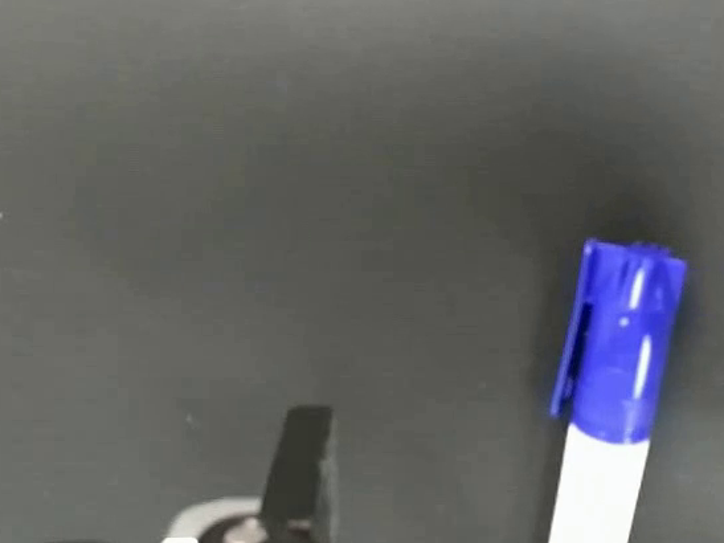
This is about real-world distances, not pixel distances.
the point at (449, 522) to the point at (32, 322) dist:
100 mm
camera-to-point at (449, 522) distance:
212 mm
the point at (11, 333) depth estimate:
211 mm
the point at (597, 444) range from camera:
187 mm
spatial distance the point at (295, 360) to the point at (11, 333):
61 mm
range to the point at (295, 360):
205 mm
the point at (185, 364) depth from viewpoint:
208 mm
